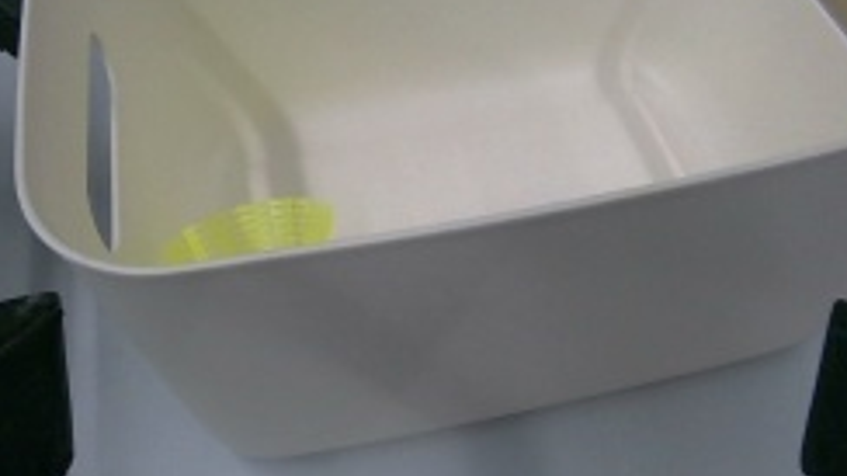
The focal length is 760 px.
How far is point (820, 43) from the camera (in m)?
0.270
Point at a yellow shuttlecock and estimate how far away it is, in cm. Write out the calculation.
Position in the image: (286, 220)
Edges: (172, 241), (330, 215)
Size in the image = √((330 - 172)² + (241 - 215)²) = 160 px
True size ≈ 5.7 cm
Distance from the camera = focal length × true size / size in the image = 760 × 5.7 / 160 = 27.1 cm
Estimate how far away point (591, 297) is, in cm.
19.4
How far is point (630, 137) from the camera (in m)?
0.344
